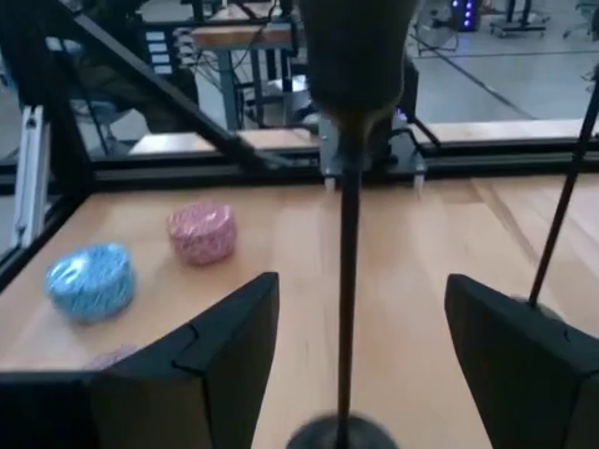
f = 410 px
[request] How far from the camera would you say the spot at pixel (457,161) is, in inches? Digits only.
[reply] 19.4
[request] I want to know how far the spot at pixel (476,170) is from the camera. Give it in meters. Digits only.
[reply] 0.489
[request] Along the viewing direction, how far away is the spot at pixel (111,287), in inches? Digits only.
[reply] 12.7
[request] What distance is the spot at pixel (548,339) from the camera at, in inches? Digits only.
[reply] 2.6
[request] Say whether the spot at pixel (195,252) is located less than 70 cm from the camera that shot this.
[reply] Yes
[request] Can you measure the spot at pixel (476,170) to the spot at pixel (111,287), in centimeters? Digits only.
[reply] 41.8
